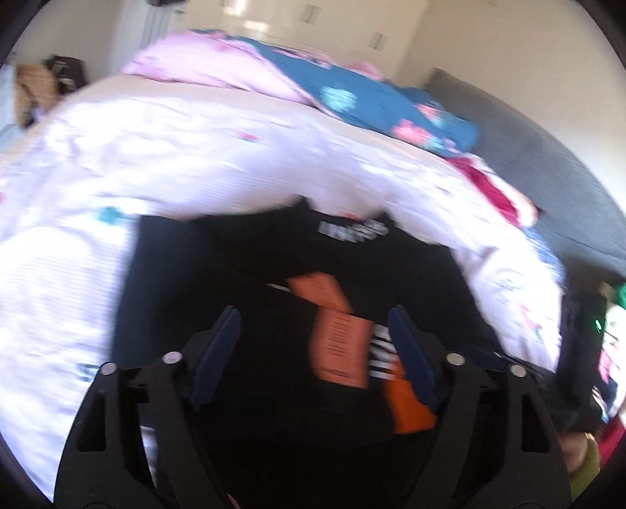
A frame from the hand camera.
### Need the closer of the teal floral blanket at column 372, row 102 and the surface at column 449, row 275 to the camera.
the surface at column 449, row 275

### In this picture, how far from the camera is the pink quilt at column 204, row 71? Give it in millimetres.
671 millimetres

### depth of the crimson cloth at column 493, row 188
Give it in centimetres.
91.5 centimetres

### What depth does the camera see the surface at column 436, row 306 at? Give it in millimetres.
263 millimetres

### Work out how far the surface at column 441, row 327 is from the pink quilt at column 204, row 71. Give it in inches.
41.6 inches

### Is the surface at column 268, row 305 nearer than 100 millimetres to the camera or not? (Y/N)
N

